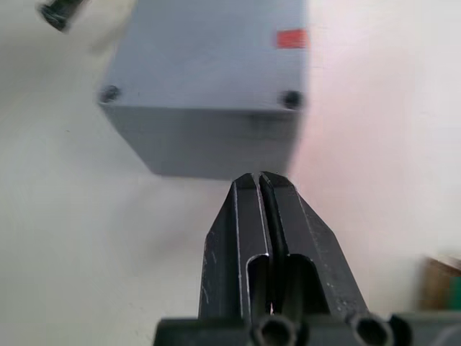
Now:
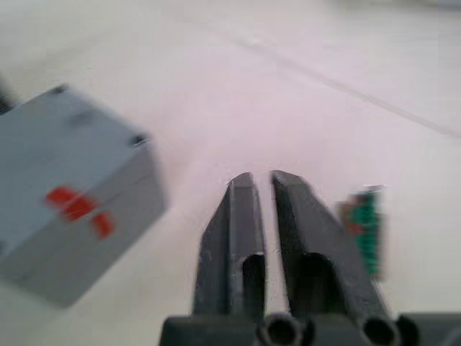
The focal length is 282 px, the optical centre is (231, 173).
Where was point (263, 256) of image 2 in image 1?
on the gripper
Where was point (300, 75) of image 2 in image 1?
out of view
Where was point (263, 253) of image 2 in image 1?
on the gripper
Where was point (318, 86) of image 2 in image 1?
out of view
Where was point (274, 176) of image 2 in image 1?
on the gripper
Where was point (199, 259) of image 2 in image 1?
on the gripper
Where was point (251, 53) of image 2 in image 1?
out of view
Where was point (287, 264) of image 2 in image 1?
on the gripper
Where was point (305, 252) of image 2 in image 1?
on the gripper
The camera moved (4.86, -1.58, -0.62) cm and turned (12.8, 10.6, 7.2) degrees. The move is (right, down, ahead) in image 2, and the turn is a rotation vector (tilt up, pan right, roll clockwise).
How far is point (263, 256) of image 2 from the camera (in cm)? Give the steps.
Same point in image 1: it moves with the camera, so can't triangulate
Depth ≈ 6.4 cm
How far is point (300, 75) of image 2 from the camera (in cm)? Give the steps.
Same point in image 1: out of view, so can't triangulate
Depth ≈ 24.7 cm
